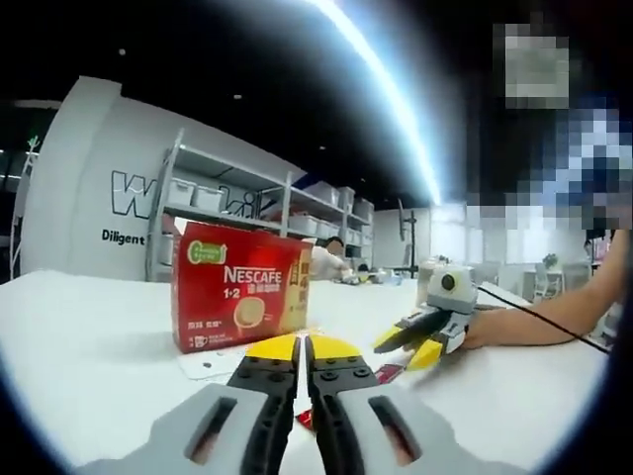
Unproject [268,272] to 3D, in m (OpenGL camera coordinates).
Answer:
(-0.063, -0.049, -0.312)

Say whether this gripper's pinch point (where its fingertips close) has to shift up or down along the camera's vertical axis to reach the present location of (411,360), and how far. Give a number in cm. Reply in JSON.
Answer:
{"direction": "down", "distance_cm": 6.9}

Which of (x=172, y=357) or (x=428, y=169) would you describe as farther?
(x=428, y=169)

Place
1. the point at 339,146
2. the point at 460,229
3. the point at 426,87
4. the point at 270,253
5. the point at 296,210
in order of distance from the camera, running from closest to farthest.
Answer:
the point at 270,253
the point at 426,87
the point at 339,146
the point at 296,210
the point at 460,229

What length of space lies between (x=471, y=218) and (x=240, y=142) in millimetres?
5428

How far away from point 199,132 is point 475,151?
4.215 meters

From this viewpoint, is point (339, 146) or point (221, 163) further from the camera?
point (339, 146)

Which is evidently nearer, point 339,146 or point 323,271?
point 323,271

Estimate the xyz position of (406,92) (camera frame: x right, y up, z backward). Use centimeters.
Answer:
(105.1, 161.9, -168.5)

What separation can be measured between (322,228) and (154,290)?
9.581 ft

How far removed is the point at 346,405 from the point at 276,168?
3611 mm

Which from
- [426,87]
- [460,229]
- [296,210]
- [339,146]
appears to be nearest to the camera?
[426,87]

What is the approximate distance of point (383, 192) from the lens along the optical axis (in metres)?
4.790

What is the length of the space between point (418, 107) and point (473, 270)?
2.557 meters

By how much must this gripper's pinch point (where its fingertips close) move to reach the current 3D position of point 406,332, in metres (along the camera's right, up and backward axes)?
(0.123, -0.064, -0.097)

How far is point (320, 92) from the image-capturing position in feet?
6.277

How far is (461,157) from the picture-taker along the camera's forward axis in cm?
269.4

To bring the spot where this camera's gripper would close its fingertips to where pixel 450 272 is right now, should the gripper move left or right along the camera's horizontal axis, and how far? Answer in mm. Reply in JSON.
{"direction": "right", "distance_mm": 190}

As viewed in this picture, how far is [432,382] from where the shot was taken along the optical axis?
6.55 inches

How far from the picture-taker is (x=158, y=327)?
0.255 m

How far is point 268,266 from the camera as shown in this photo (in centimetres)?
31.2

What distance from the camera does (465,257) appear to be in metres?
4.121

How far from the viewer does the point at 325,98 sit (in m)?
2.007

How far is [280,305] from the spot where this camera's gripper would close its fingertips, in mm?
220

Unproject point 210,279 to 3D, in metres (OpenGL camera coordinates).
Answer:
(-0.124, -0.048, -0.237)

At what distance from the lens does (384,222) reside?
17.632 ft

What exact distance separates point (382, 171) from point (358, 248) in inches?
67.15
